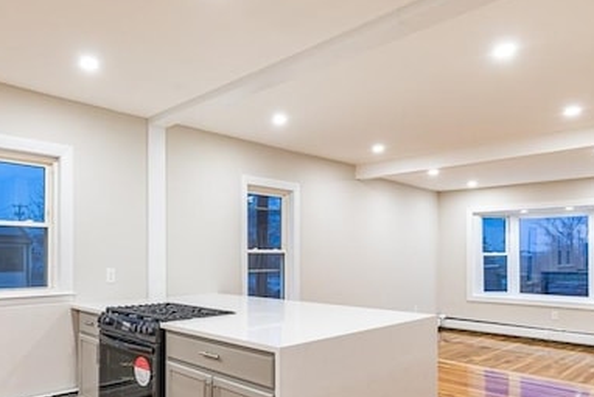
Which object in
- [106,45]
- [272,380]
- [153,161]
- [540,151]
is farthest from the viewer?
[540,151]

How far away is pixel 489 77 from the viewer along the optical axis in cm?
369

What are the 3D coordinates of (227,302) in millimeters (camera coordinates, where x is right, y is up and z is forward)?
(-574, -856, 3794)

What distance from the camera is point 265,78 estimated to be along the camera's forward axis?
3.45 metres

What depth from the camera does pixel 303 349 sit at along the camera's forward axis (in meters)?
2.19

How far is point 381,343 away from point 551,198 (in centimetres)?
603

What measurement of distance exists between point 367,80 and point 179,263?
92.0 inches

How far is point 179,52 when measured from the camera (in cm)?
307

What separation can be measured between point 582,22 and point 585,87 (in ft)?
4.03

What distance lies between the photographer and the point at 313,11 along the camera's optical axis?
8.78ft

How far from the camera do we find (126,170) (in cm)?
411

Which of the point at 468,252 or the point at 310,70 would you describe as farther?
the point at 468,252

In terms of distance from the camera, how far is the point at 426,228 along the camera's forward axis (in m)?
8.50

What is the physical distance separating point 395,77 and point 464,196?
17.8ft

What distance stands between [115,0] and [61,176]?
69.3 inches

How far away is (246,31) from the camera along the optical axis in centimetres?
286

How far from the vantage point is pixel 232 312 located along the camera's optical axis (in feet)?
10.5

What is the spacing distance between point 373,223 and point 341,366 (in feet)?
15.8

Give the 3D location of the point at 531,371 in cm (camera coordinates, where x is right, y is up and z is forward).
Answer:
(259, -197, 564)

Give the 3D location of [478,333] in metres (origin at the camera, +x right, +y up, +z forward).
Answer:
(2.92, -2.26, 8.17)

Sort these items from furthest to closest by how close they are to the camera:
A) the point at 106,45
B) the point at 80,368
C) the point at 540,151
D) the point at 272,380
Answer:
the point at 540,151 > the point at 80,368 > the point at 106,45 > the point at 272,380

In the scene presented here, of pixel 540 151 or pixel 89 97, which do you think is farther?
pixel 540 151
